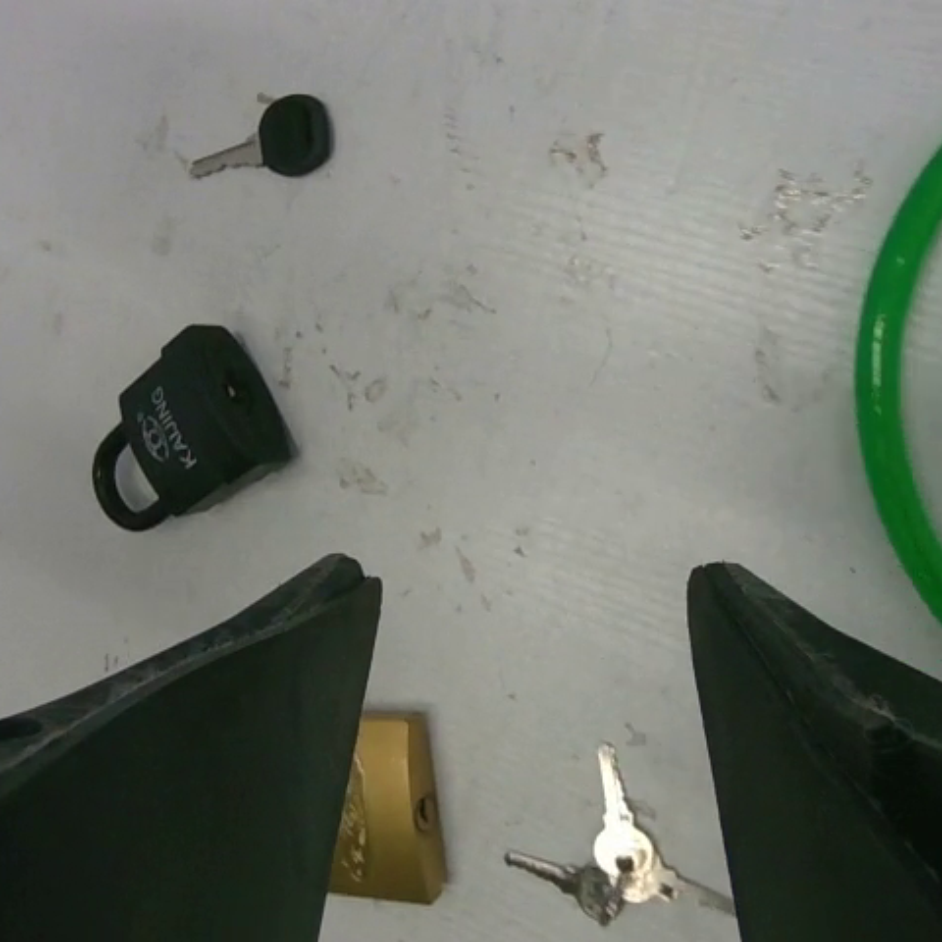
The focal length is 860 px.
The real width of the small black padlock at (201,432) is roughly 5.3 centimeters.
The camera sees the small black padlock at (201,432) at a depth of 29.6 centimeters.
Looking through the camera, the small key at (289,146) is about 29.9 centimeters away.
